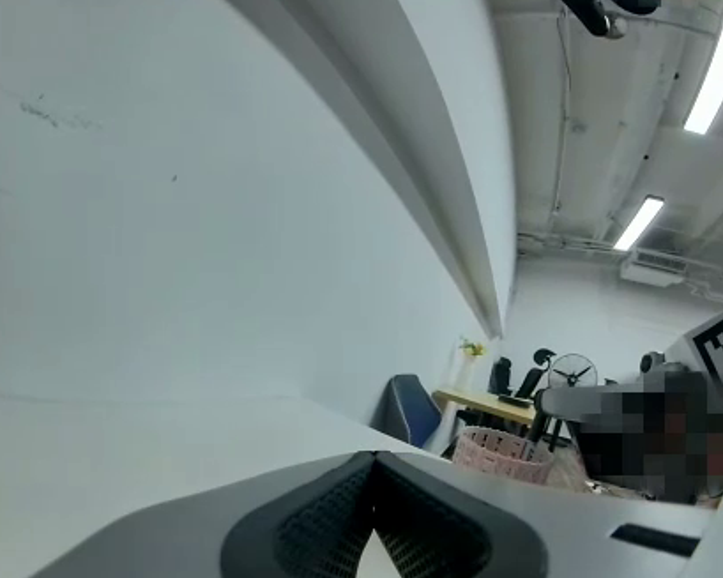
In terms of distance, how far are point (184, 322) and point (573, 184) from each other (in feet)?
13.723

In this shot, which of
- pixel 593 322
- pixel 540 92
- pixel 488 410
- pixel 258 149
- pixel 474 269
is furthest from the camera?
pixel 593 322

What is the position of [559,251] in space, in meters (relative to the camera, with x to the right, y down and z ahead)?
(3.624, -0.756, 4.226)

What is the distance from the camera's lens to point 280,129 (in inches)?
16.49

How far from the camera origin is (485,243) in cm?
125.2

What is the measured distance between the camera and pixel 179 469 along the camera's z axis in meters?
0.196

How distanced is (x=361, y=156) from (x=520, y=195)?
11.769 ft

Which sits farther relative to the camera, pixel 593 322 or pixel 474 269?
pixel 593 322

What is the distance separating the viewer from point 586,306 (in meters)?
3.844

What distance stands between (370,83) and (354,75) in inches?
2.08

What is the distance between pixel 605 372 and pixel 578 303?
1.292 meters

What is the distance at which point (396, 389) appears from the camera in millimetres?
862

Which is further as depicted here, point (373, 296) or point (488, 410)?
point (488, 410)

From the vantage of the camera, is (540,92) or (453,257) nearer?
(453,257)

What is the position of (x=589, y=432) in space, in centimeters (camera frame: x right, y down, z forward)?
(19.2, 11.6, 16.1)

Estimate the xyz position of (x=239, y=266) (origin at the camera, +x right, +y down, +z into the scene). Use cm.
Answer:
(-18.6, -3.7, 39.0)

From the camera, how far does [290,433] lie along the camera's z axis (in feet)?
1.175

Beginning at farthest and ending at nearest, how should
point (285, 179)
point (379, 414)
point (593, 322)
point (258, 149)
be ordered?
point (593, 322)
point (379, 414)
point (285, 179)
point (258, 149)

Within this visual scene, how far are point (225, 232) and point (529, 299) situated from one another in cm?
508.5

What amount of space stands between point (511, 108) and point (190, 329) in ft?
10.105

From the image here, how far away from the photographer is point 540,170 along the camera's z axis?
9.013ft

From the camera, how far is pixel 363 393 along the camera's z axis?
74.7 centimetres

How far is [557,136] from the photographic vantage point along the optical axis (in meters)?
2.220
